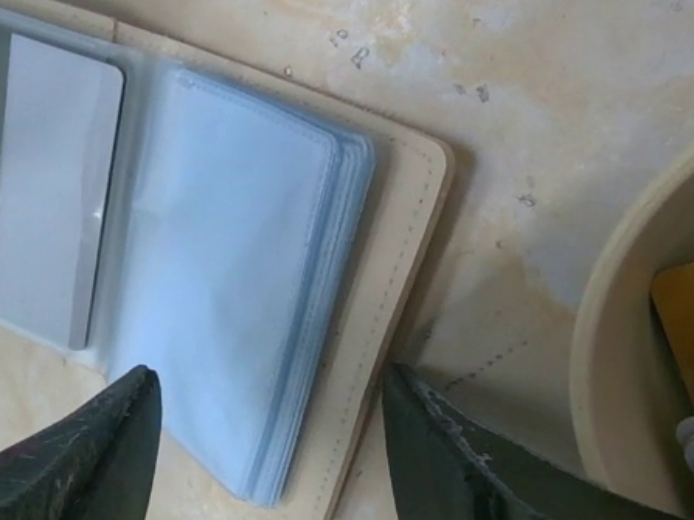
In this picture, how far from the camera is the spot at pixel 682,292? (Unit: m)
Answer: ~0.109 m.
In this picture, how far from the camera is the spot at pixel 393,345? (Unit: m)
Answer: ~0.151 m.
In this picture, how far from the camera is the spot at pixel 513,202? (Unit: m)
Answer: ~0.132 m.
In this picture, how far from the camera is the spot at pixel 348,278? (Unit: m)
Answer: ~0.150 m.
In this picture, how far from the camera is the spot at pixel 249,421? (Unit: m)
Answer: ~0.163 m.
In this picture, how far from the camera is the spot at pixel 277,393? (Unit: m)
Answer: ~0.157 m.
